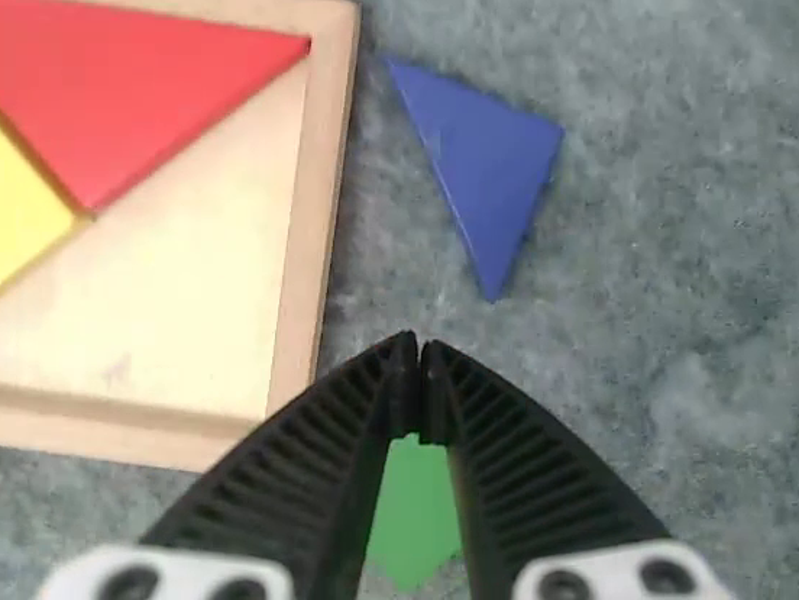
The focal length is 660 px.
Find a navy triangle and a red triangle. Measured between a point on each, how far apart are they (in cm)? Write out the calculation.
Navy triangle: pixel (485, 181), depth ≈ 16.3 cm
Red triangle: pixel (125, 78), depth ≈ 16.0 cm
Difference in the image plane ≈ 9.1 cm
Depth difference = 16.3 − 16.0 = 0.3 cm
Distance = √(difference in the image plane² + depth difference²) = √(9.1² + 0.3²) = 9.1 cm
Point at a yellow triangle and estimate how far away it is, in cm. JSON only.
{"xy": [22, 209], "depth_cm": 16.3}
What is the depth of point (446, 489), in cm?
16.7
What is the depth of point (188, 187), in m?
0.17
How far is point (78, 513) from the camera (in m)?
0.18
